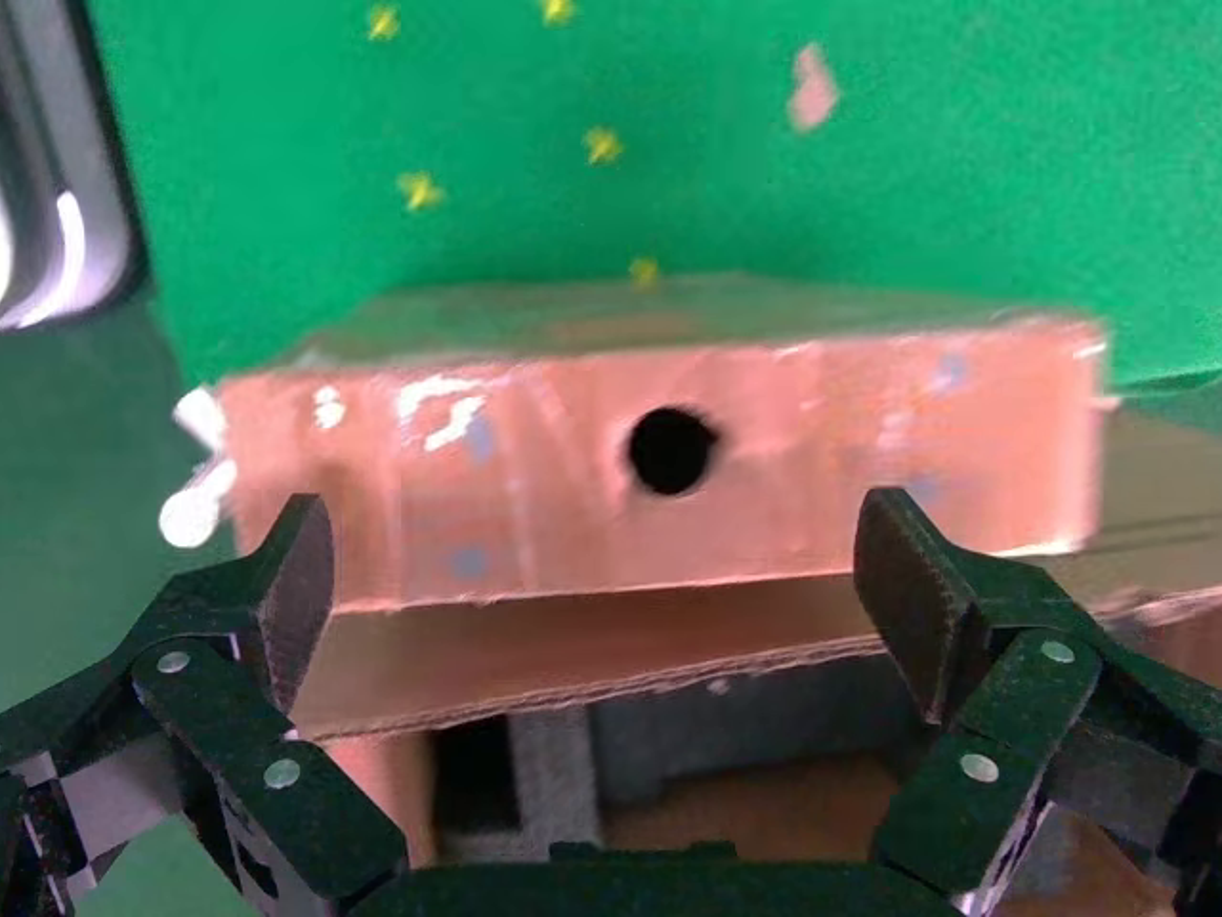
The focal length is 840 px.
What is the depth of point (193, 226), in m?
0.384
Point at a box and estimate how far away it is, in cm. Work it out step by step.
Position in the image: (569, 438)
Edges: (238, 462), (1097, 397)
Apparent span = sqrt((1097 - 238)**2 + (462 - 397)**2) = 861 px
True span ~ 17.7 cm
Depth = focal length * true span / apparent span = 840 * 17.7 / 861 = 17.3 cm
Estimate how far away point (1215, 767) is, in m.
0.087
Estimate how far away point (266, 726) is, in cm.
9.0
